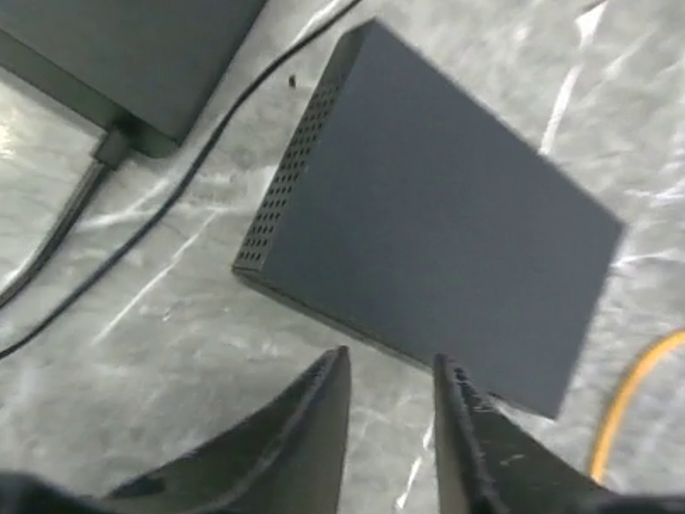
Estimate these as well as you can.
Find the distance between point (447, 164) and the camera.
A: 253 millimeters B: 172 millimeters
A
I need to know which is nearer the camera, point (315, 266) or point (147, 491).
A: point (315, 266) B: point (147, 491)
B
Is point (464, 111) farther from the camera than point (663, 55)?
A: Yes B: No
B
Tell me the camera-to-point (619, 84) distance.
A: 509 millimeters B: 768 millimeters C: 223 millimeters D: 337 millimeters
D
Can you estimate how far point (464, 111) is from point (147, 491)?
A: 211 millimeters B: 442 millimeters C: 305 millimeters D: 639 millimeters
A
